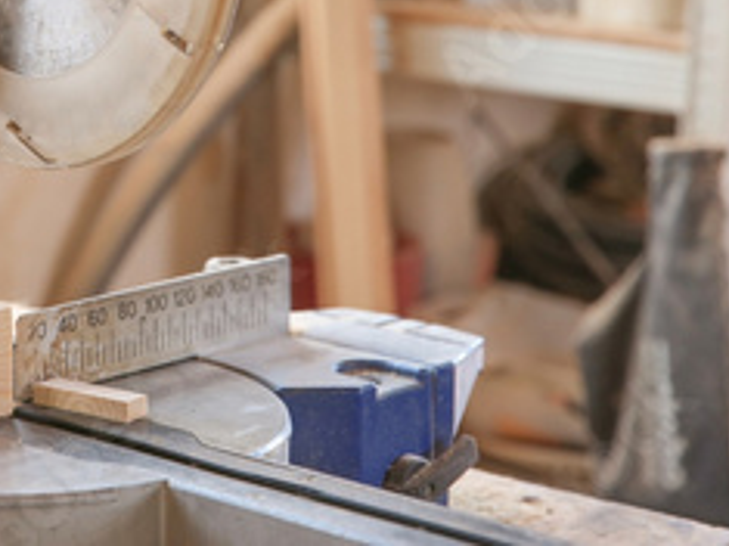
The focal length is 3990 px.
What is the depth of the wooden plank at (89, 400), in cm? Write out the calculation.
Edges: (31, 388), (148, 412)
Physical size ≈ 7.0 cm
Size in the image = √((148 - 31)² + (412 - 388)²) = 119 px
Distance from the camera = focal length × physical size / size in the image = 3990 × 7.0 / 119 = 234.7 cm
